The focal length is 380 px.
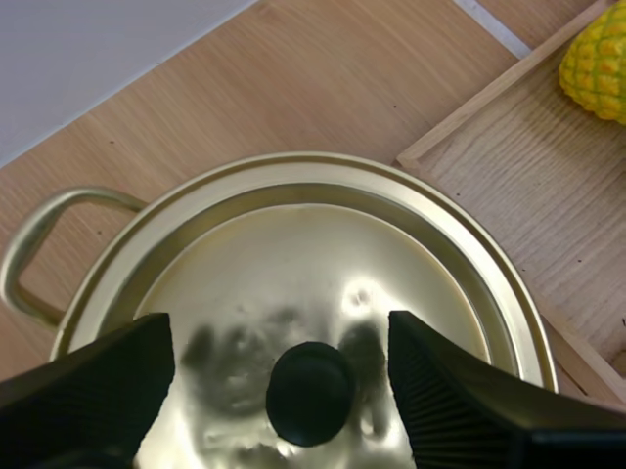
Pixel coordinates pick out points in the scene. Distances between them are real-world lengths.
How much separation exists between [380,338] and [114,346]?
83 mm

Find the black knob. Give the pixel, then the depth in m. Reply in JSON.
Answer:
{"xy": [311, 394], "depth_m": 0.103}

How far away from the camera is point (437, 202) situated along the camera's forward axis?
14.5 cm

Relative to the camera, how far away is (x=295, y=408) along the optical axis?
10.2 centimetres

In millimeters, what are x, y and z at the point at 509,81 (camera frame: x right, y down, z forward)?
(109, -87, 216)

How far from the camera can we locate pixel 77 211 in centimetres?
21.6

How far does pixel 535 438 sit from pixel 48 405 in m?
0.076

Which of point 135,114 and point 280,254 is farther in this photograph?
point 135,114

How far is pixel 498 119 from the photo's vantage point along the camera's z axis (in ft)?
0.744

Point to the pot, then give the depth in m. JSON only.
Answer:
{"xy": [313, 264], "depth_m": 0.140}

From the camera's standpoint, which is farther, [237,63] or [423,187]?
[237,63]

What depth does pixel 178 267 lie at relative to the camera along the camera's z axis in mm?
140

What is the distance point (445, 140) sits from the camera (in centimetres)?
22.2

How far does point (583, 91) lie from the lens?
205mm

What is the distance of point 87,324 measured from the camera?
0.128 metres

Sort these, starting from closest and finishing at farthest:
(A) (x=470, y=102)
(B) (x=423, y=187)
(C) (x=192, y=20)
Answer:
(B) (x=423, y=187), (A) (x=470, y=102), (C) (x=192, y=20)

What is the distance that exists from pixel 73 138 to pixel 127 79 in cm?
4.8

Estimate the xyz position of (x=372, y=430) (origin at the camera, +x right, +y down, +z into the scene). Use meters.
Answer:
(0.017, 0.064, 0.123)

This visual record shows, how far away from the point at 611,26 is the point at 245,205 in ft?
0.655
